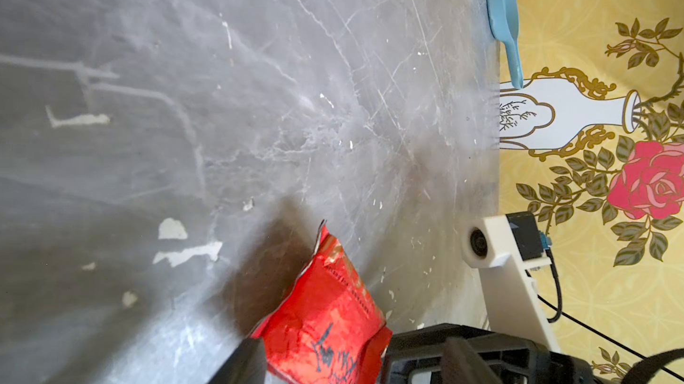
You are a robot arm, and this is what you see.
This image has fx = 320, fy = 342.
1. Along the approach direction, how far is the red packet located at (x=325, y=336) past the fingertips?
3.2 centimetres from the fingertips.
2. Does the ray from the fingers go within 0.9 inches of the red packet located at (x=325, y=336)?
no
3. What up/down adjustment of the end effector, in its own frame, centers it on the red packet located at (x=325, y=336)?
Shift 3.2 centimetres down.
